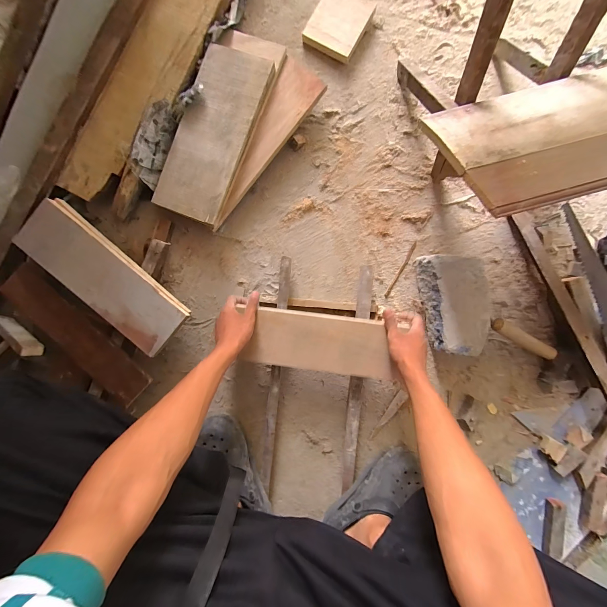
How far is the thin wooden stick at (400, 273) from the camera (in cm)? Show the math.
Endpoints: (416, 242), (385, 298)
Physical span: about 14.6 cm
Apparent span = sqrt((416 - 385)^2 + (298 - 242)^2) = 64 px
Focal length: about 270 px
Distance from the camera = focal length * physical span / apparent span = 270 * 14.6 / 64 = 61.6 cm
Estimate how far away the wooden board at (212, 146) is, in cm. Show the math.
Endpoints: (243, 51), (181, 215)
Physical span: about 36.9 cm
Apparent span = sqrt((243 - 181)^2 + (215 - 51)^2) = 175 px
Distance from the camera = focal length * physical span / apparent span = 270 * 36.9 / 175 = 56.9 cm
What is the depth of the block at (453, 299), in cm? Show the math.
Endpoints: (447, 254), (466, 356)
Physical span: about 21.8 cm
Apparent span = sqrt((466 - 447)^2 + (356 - 254)^2) = 104 px
Distance from the camera = focal length * physical span / apparent span = 270 * 21.8 / 104 = 56.6 cm
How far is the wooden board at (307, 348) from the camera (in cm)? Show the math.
Endpoints: (241, 353), (393, 374)
Physical span: about 31.0 cm
Apparent span = sqrt((393 - 241)^2 + (374 - 353)^2) = 153 px
Distance from the camera = focal length * physical span / apparent span = 270 * 31.0 / 153 = 54.7 cm
